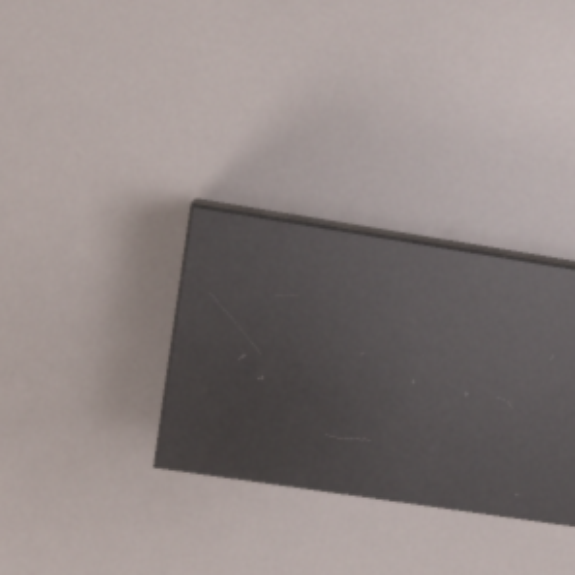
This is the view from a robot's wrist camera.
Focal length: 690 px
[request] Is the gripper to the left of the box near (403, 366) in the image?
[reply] yep
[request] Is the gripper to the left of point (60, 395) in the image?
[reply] nope
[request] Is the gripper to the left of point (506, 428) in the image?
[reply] yep
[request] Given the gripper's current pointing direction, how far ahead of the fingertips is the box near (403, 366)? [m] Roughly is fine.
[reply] ~0.07 m
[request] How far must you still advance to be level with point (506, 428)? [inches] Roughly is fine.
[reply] ~3 in
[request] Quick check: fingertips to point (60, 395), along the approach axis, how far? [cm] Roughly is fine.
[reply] ~9 cm
